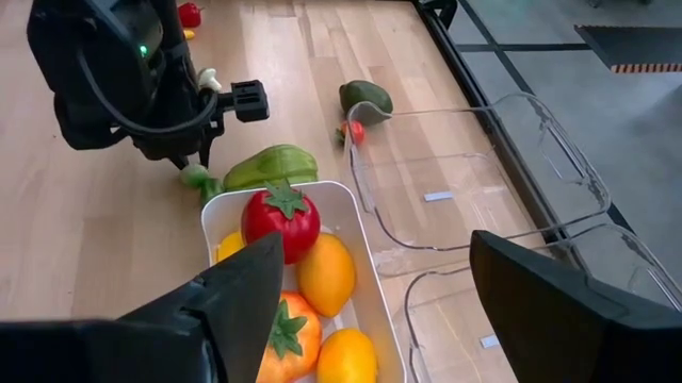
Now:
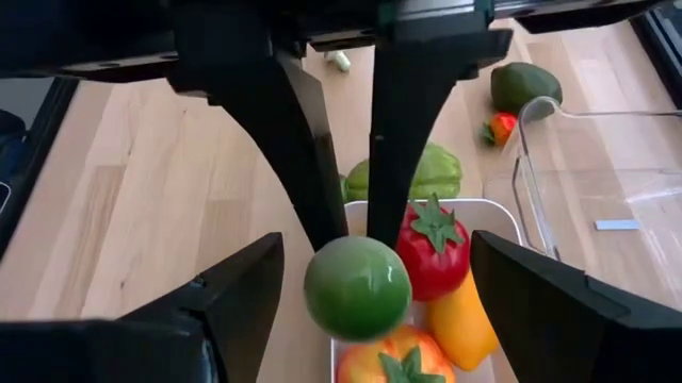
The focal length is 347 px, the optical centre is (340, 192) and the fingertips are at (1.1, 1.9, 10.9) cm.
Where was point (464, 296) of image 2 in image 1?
[318, 253]
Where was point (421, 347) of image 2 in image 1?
[287, 300]
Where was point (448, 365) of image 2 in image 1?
[313, 313]
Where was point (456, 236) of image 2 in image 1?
[304, 206]
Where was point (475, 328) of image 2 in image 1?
[331, 279]
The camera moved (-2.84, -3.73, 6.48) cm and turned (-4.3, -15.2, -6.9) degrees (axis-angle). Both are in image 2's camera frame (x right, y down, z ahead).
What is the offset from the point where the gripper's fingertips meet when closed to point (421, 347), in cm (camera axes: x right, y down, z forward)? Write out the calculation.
In image 1: (287, 300)
Lens distortion: small
Corrected for the turn = (287, 300) rotated by (4.3, 15.2, 6.9) degrees = (369, 270)
Parallax in y = 270 - 347 = -77 px
Pixels from centre = 270 - 192 = 78 px
Depth = (focal length · move down - pixels from centre · move ahead) / parallax = (347 · (-3.73) - 78 · 6.48) / (-77) = (-1294.31 - 505.44) / (-77) = -1799.75 / (-77) = 23.4 cm
Right of the camera = (x - centre x) · depth / focal length = (421 - 340) · 23.4 / 347 = 5.5 cm
Down from the camera = (y - centre y) · depth / focal length = (347 - 192) · 23.4 / 347 = 10.5 cm
From the fingertips = (right, down, depth) - fingertips = (5.5, 10.5, 23.4) - (1.1, 1.9, 10.9) = (4.4, 8.6, 12.5) cm
Is that point where the fingertips would close? no
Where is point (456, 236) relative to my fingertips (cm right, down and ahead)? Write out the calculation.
In image 1: (304, 206)
Lens distortion: small
Corrected for the turn = (304, 206) rotated by (4.3, 15.2, 6.9) degrees = (397, 181)
Parallax in x = 397 - 456 = -59 px
Pixels from centre = 397 - 340 = 57 px
Depth = (focal length · move right - pixels from centre · move ahead) / parallax = (347 · (-2.84) - 57 · 6.48) / (-59) = (-985.48 - 369.36) / (-59) = -1354.84 / (-59) = 23.0 cm
Right of the camera = (x - centre x) · depth / focal length = (456 - 340) · 23.0 / 347 = 7.7 cm
Down from the camera = (y - centre y) · depth / focal length = (236 - 192) · 23.0 / 347 = 2.9 cm
From the fingertips = (right, down, depth) - fingertips = (7.7, 2.9, 23.0) - (1.1, 1.9, 10.9) = (6.6, 1.0, 12.1) cm
Is that point where the fingertips would close? no
